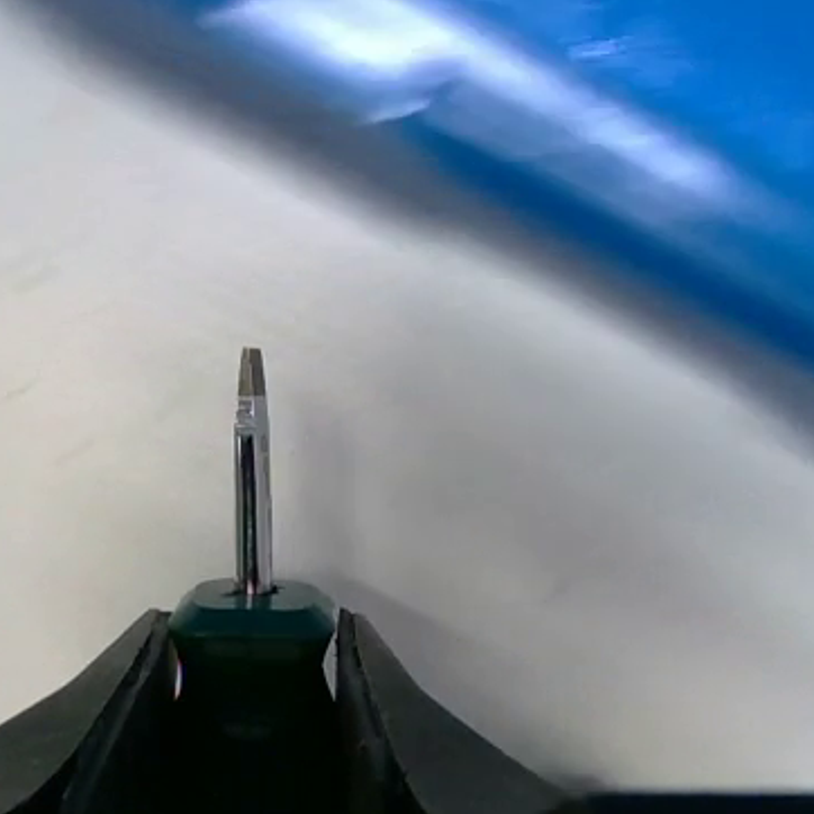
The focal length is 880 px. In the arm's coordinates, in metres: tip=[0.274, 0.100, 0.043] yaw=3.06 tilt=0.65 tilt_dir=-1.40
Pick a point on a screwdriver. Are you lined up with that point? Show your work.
Screwdriver: pixel (252, 770)
Where the gripper would land, going straight down: (257, 633)
Offset right in the picture ≈ 0.005 m
Offset up in the picture ≈ -0.012 m
Picture right, in the arm's axes = (cos(yaw), sin(yaw)) = (cos(3.06), sin(3.06)) = (-0.997, 0.082)
Picture up, in the arm's axes = (-sin(yaw), cos(yaw)) = (-0.082, -0.997)
Move = offset right × picture right + offset up × picture up = 0.005 × (-0.997, 0.082) + (-0.012) × (-0.082, -0.997) = (-0.004, 0.012) m
Target = tip + move = (0.274, 0.100) + (-0.004, 0.012) = (0.270, 0.112) m
Distance to move = √((-0.004)² + 0.012²) = 0.013 m
Lined up (within 0.02 m)? 0.013 < 0.02, so yes
